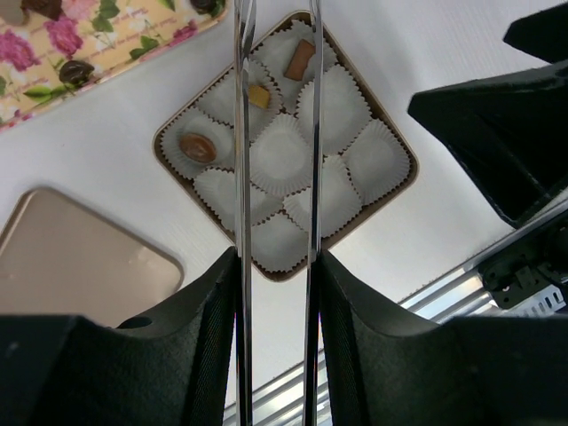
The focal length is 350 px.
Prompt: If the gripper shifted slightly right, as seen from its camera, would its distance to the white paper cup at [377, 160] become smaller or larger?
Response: smaller

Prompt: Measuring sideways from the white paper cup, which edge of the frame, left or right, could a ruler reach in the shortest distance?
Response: right

